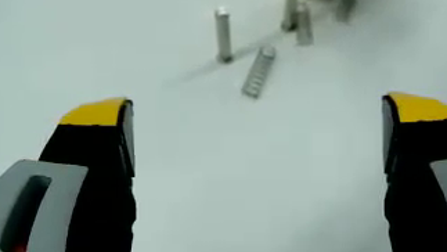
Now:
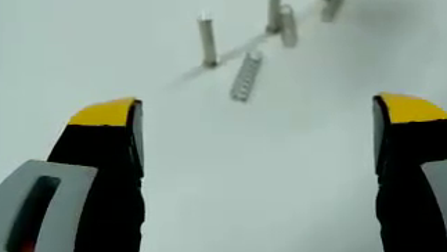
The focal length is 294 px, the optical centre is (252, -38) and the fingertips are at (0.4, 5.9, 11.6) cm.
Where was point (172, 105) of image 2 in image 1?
[182, 100]
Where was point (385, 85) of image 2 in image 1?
[395, 85]
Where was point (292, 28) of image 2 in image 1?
[307, 26]
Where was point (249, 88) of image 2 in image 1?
[260, 84]
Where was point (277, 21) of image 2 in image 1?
[292, 19]
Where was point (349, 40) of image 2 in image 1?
[363, 41]
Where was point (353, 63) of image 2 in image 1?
[367, 63]
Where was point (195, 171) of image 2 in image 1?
[204, 167]
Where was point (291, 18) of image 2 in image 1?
[306, 16]
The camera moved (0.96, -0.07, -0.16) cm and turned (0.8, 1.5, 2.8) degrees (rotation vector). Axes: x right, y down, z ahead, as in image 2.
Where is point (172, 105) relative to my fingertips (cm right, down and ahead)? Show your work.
Same point in image 1: (182, 100)
Lens distortion: too large to triangulate
Estimated depth ≈ 22.5 cm
Right of the camera ≈ -6.9 cm
Down from the camera ≈ 12.3 cm
From the fingertips = (right, down, depth) - fingertips = (-6.9, 12.3, 22.5) - (0.4, 5.9, 11.6) = (-7.3, 6.4, 10.9) cm
If I closed now, would that point be between the fingertips? no
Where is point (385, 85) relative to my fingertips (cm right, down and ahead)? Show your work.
Same point in image 1: (395, 85)
Lens distortion: too large to triangulate
Estimated depth ≈ 23.4 cm
Right of the camera ≈ 12.3 cm
Down from the camera ≈ 11.3 cm
From the fingertips = (right, down, depth) - fingertips = (12.3, 11.3, 23.4) - (0.4, 5.9, 11.6) = (11.9, 5.4, 11.8) cm
If I closed now, would that point be between the fingertips? no
